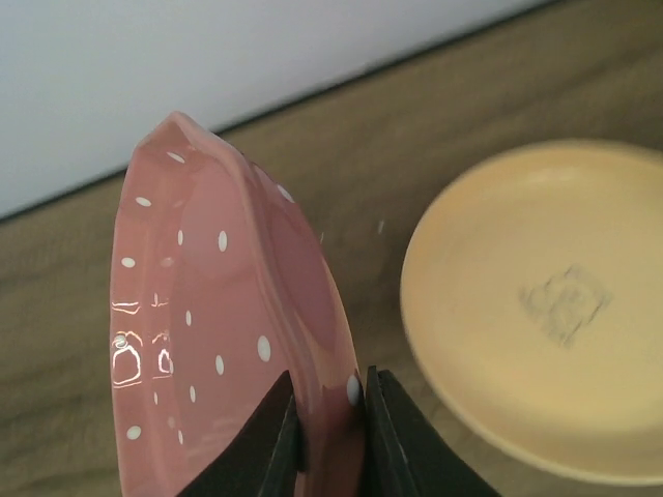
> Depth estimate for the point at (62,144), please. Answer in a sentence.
I'd say 17.4 in.
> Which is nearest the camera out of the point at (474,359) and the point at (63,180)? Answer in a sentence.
The point at (474,359) is in front.
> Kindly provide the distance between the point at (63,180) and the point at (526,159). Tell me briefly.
19.8 in or so.
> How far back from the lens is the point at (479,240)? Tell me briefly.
Depth: 10.9 in.
